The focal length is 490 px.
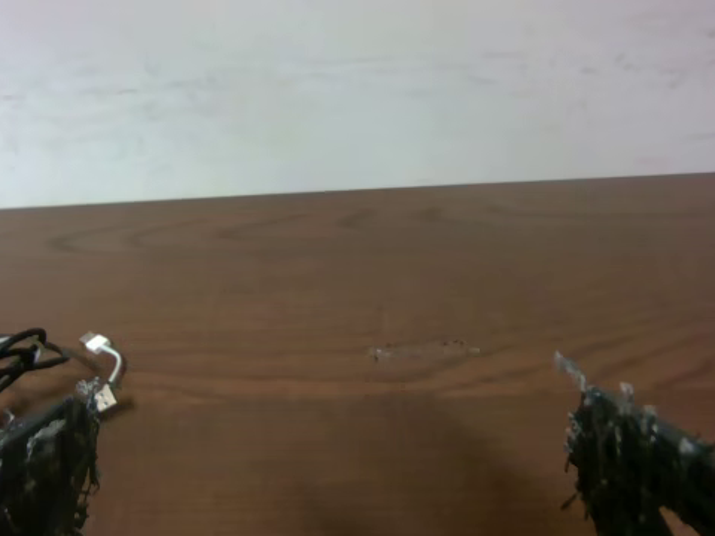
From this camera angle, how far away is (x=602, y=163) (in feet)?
2.041

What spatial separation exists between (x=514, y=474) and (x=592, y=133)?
0.468 m

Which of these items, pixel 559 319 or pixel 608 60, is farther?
pixel 608 60

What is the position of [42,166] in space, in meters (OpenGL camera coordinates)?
(-0.400, 0.130, -0.580)

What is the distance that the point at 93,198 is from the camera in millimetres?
606

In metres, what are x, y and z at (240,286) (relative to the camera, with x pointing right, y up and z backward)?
(-0.109, -0.017, -0.440)

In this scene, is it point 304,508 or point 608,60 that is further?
point 608,60

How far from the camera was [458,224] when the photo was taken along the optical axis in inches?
21.02

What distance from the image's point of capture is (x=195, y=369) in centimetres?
34.9

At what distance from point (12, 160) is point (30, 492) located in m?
0.651

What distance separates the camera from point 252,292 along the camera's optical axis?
1.419 feet

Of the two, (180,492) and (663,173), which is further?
(663,173)

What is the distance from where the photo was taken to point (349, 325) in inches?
15.38

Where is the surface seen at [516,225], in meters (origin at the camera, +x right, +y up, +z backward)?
(0.168, 0.045, -0.530)

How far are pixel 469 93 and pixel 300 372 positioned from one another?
0.394m

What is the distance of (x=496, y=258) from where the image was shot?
18.67 inches

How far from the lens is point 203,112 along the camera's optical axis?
559 mm

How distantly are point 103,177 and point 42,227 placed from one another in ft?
0.311

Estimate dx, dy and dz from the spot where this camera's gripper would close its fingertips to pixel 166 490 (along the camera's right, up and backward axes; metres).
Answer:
(-0.101, -0.092, -0.172)

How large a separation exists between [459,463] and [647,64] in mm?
516

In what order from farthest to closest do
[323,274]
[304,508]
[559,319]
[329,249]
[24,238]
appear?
[24,238] > [329,249] > [323,274] > [559,319] > [304,508]

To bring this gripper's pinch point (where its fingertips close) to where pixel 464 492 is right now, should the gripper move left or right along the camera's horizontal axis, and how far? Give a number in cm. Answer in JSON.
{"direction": "right", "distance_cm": 6.5}

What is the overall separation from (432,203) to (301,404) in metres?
0.333

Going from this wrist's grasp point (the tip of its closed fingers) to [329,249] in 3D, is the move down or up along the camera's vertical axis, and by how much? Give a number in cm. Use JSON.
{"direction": "up", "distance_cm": 5.3}

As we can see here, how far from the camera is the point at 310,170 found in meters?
0.604

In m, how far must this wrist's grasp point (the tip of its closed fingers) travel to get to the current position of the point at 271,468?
0.207

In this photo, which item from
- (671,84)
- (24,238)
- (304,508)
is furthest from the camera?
(671,84)
